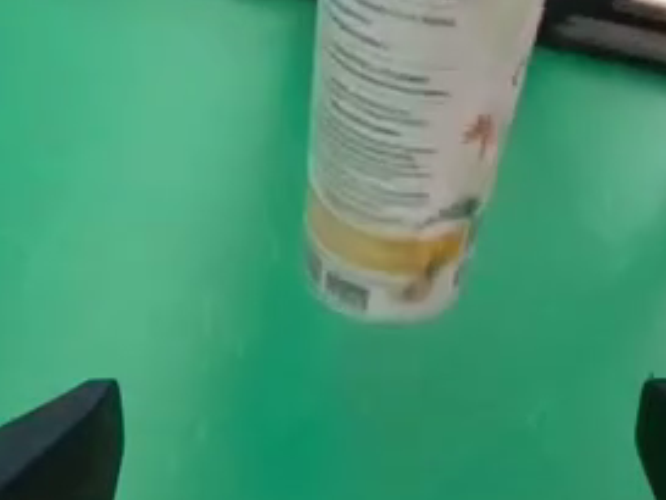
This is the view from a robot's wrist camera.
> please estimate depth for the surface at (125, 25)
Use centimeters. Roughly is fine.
53 cm
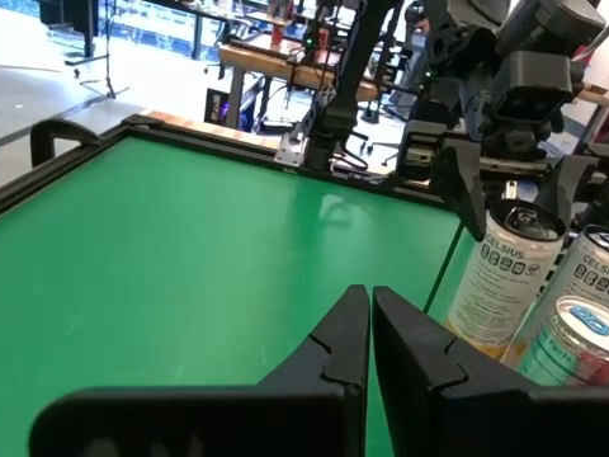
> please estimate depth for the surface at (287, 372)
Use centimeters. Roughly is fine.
6 cm
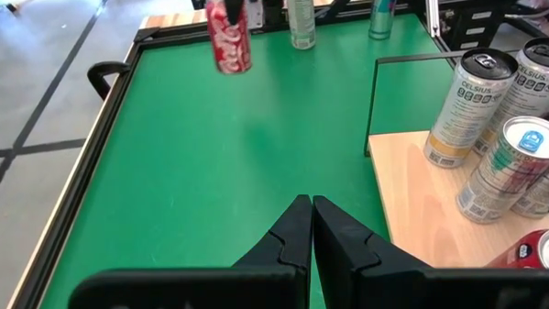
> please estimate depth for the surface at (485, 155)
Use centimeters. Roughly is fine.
31 cm
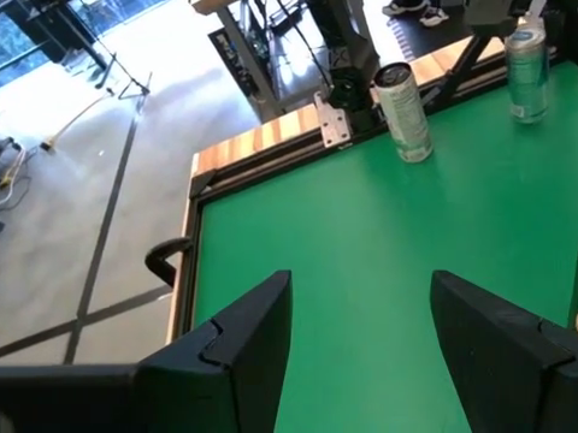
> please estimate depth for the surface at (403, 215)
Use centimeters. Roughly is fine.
58 cm
